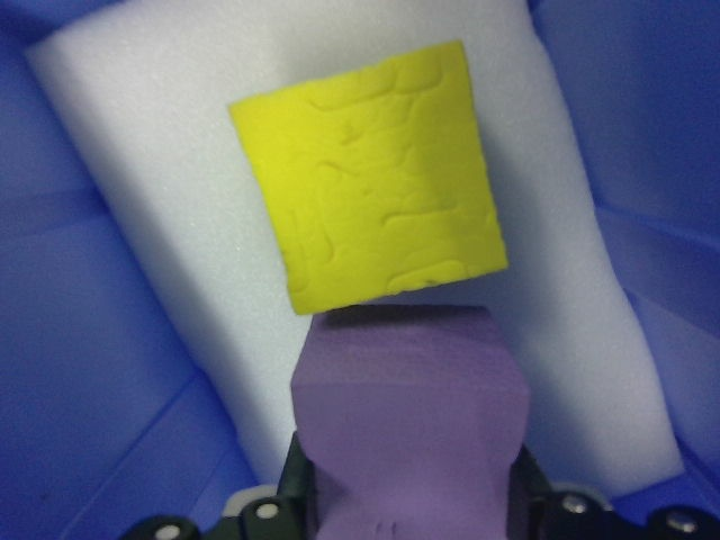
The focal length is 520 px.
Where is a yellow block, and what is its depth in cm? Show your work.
Position in the image: (366, 156)
Edge pixels: (345, 73), (403, 291)
Size in pixels = √((403 − 345)² + (291 − 73)²) = 226 px
Physical size ≈ 5.9 cm
Depth = focal length × physical size / size in pixels = 520 × 5.9 / 226 = 13.6 cm
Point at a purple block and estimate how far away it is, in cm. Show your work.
Position in the image: (411, 394)
Edge pixels: (297, 422), (525, 422)
Size in pixels = 525 − 297 = 228 px
Physical size ≈ 5.5 cm
Depth = focal length × physical size / size in pixels = 520 × 5.5 / 228 = 12.5 cm
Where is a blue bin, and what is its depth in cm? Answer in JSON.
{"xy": [118, 432], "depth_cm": 16.5}
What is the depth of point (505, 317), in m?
0.211
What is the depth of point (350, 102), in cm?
13.4
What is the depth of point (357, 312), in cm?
15.9
